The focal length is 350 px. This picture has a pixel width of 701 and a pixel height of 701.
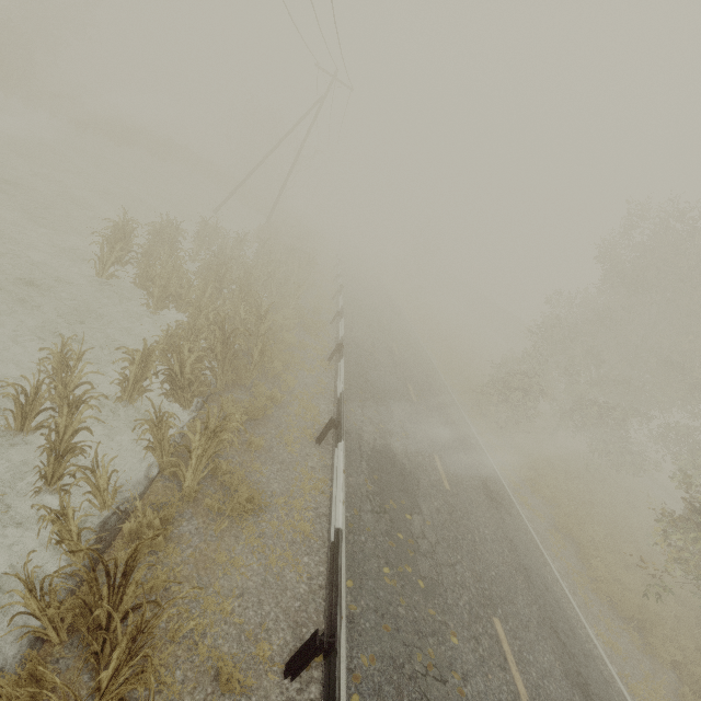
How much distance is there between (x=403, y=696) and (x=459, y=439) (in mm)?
10072

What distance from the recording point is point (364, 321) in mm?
22094

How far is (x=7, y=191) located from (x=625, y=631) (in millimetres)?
24655

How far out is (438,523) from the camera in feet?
29.3

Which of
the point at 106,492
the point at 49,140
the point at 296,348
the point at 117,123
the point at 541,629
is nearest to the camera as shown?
the point at 106,492

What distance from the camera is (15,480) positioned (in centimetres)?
547

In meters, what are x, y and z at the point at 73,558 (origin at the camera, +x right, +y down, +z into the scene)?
(-3.61, 2.71, 4.57)

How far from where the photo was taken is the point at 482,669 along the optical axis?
20.1 ft

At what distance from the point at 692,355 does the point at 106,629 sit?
939 inches

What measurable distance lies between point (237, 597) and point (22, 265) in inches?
420

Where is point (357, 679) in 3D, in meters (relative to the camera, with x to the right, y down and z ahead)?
(0.10, 4.70, 5.00)

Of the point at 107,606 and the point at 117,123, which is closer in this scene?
the point at 107,606

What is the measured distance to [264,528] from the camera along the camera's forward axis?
20.7ft

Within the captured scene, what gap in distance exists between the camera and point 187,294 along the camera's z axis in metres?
11.4

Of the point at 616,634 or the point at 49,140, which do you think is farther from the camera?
the point at 49,140

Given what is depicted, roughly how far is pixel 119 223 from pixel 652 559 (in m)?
25.4

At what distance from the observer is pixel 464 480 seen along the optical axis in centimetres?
1164

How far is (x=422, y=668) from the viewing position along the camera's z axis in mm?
5594

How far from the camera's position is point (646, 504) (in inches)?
913

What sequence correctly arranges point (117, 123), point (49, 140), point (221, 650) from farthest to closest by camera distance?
1. point (117, 123)
2. point (49, 140)
3. point (221, 650)

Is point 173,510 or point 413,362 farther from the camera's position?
point 413,362

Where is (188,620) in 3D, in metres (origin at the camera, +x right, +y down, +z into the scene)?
(-2.16, 3.60, 4.68)
